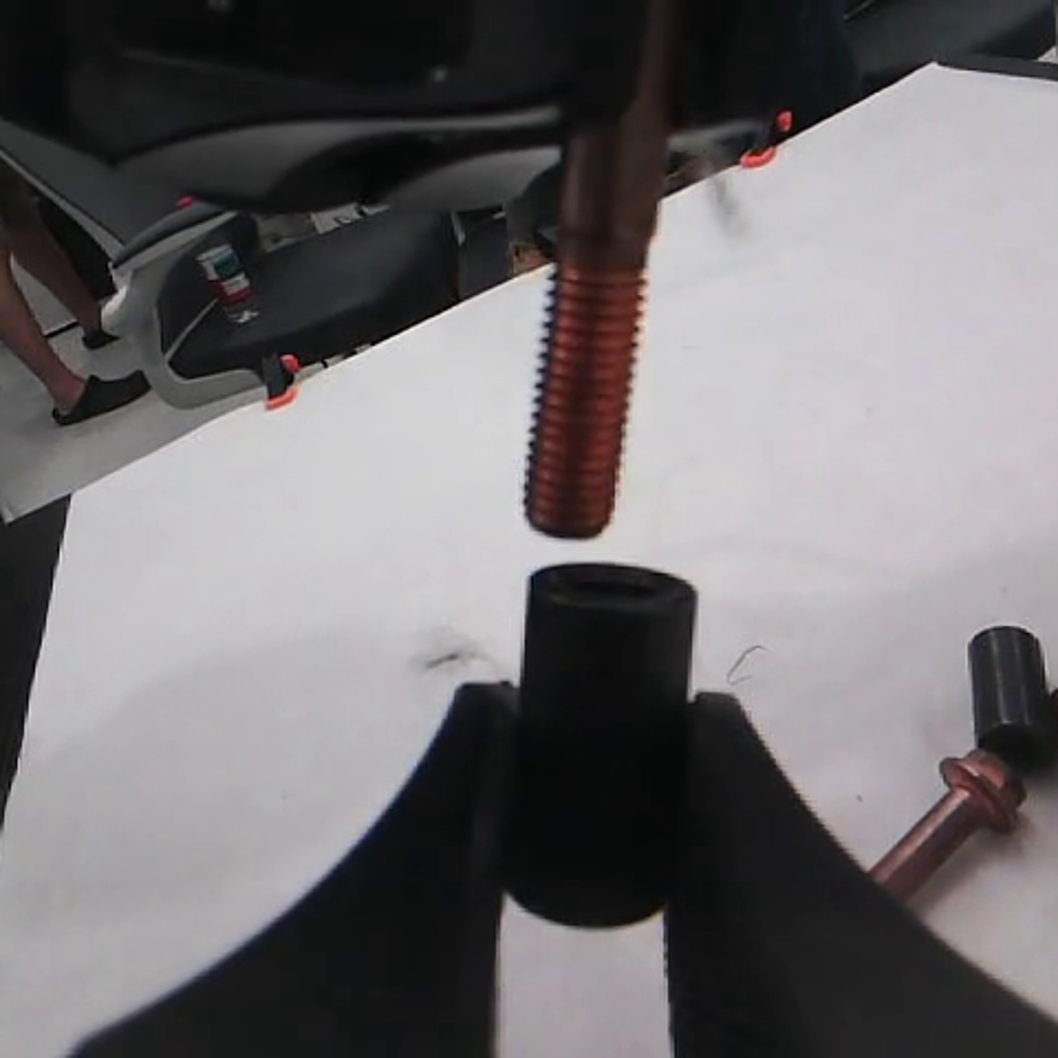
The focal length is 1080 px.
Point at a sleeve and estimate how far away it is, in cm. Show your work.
Location: (611, 627)
Edges: (581, 927), (618, 566)
Size in pixels = sqrt((618 - 581)^2 + (927 - 566)^2) = 363 px
Actual size ≈ 3.7 cm
Distance = focal length * actual size / size in pixels = 1080 * 3.7 / 363 = 11.0 cm
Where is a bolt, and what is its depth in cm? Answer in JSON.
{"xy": [585, 375], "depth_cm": 10.3}
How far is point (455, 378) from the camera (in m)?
0.576
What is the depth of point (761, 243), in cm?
56.2
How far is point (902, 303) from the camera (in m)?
0.456
